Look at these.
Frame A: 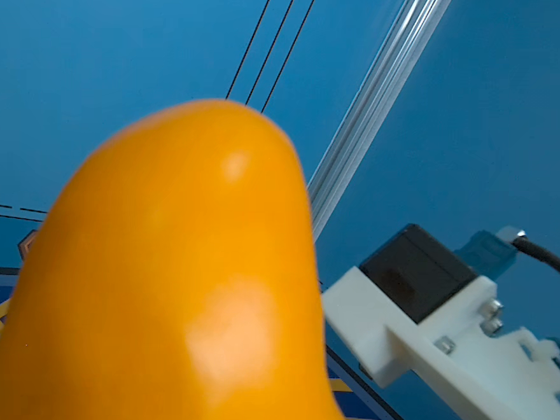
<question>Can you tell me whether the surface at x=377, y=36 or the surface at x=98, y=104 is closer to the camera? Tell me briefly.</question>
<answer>The surface at x=98, y=104, by the look of it.</answer>
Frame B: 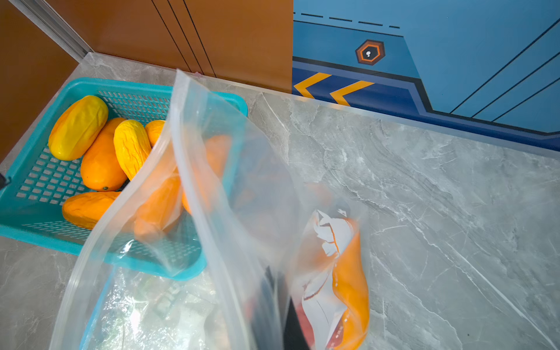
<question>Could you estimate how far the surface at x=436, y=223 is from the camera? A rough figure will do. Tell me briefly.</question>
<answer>The camera is 336 millimetres from the surface at x=436, y=223.</answer>
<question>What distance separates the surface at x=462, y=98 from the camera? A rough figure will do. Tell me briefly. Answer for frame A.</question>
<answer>696 millimetres from the camera.</answer>
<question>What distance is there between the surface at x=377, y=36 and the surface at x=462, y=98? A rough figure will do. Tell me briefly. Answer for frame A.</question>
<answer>They're about 153 millimetres apart.</answer>
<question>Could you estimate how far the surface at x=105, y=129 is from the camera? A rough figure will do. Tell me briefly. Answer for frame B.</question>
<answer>376 millimetres from the camera.</answer>
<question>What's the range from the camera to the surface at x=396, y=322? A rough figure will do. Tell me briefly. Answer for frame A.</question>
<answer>Estimated at 148 millimetres.</answer>
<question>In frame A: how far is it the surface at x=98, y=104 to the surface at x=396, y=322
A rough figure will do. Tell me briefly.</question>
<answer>Approximately 414 millimetres.</answer>
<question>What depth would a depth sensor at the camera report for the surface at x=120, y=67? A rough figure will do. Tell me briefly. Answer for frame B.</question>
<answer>516 millimetres or so.</answer>
